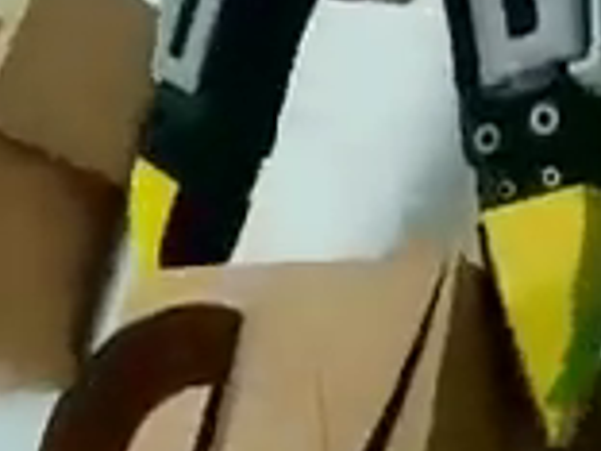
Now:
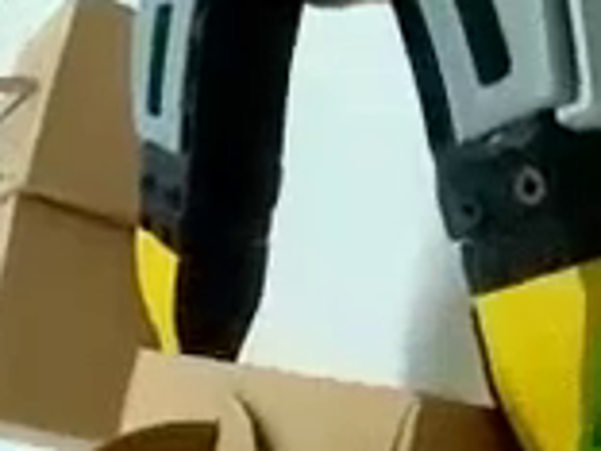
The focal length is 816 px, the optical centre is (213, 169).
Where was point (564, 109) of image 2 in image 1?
[575, 65]
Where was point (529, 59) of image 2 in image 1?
[554, 22]
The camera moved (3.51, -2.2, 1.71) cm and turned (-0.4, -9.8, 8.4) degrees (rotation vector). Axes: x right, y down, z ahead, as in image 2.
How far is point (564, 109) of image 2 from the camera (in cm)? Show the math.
In image 1: (575, 65)
Lens distortion: too large to triangulate
Estimated depth ≈ 10.8 cm
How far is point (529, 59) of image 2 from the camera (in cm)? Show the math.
In image 1: (554, 22)
Lens distortion: too large to triangulate
Estimated depth ≈ 10.9 cm
